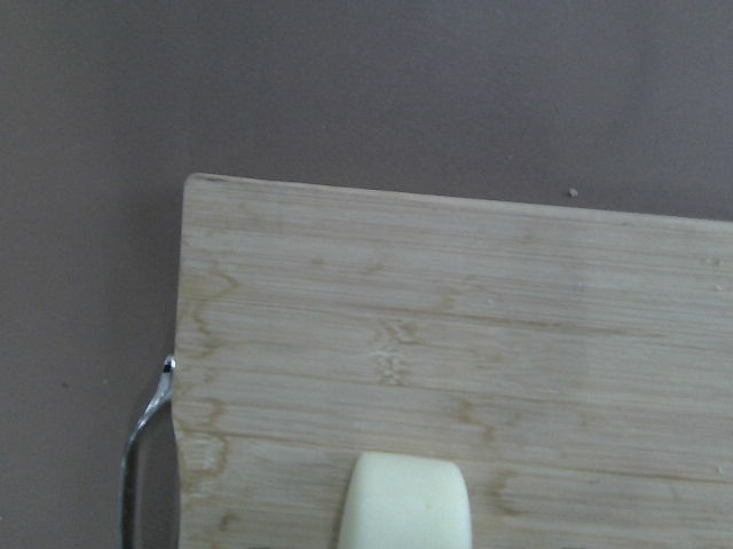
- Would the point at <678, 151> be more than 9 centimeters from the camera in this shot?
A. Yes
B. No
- A. Yes
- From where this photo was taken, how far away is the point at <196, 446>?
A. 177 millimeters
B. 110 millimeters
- A. 177 millimeters
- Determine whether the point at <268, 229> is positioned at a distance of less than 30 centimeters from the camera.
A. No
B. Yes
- B. Yes
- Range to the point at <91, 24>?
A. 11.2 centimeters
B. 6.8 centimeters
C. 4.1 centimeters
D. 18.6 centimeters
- D. 18.6 centimeters
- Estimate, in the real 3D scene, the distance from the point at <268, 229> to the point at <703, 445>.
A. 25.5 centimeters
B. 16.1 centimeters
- B. 16.1 centimeters
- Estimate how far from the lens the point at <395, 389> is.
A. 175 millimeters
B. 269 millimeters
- A. 175 millimeters
